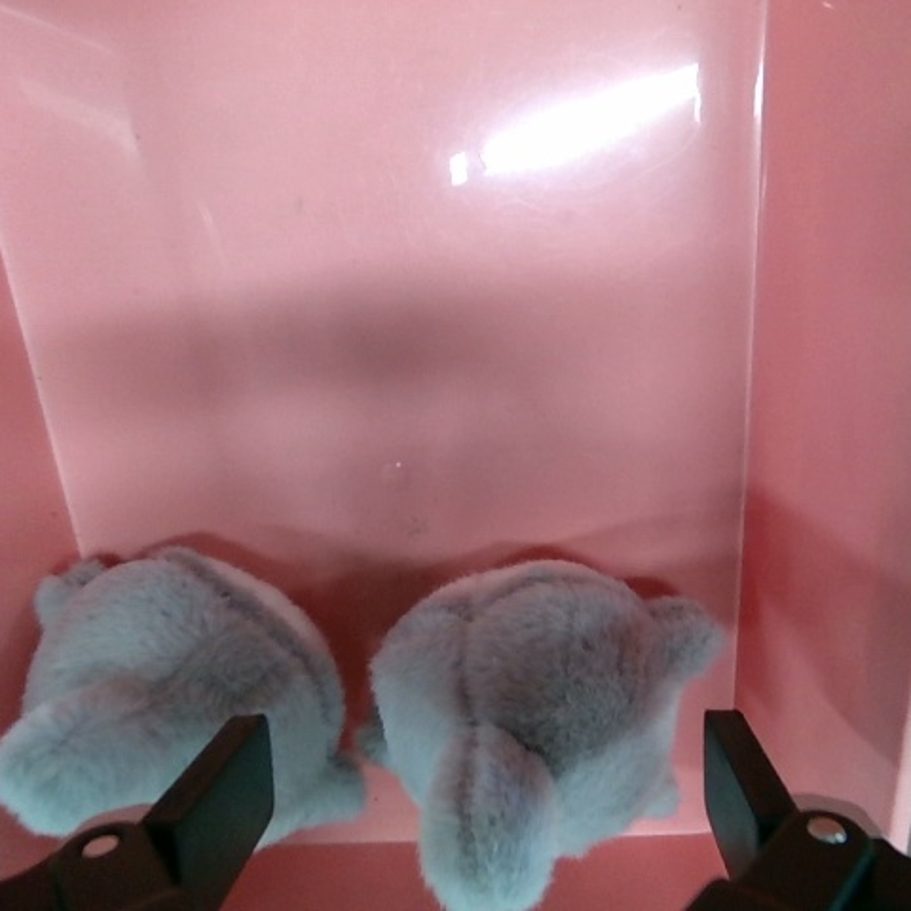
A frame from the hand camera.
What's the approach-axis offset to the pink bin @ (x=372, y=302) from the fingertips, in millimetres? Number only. 62
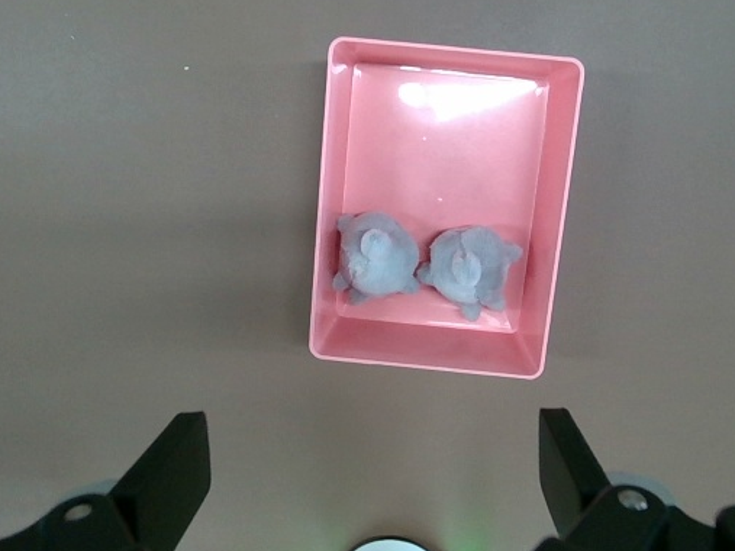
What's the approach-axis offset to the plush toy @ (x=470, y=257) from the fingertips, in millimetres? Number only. 417
